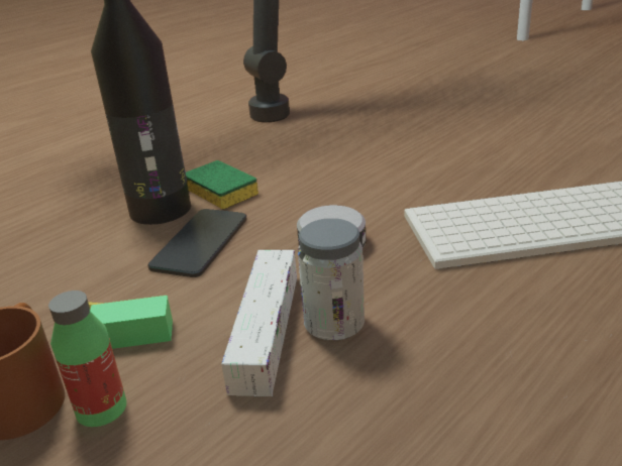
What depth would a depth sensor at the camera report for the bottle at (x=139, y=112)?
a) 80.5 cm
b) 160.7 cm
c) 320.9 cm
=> a
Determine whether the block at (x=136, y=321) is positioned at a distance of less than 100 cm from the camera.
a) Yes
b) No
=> a
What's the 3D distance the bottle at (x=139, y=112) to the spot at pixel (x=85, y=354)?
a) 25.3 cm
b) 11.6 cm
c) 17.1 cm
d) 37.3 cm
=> d
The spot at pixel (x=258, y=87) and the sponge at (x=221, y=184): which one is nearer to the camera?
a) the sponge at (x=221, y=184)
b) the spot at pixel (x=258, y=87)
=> a
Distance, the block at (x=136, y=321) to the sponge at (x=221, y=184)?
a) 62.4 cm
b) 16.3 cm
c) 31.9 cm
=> c
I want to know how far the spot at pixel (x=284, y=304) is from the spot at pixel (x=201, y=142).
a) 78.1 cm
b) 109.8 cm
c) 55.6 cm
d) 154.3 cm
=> c
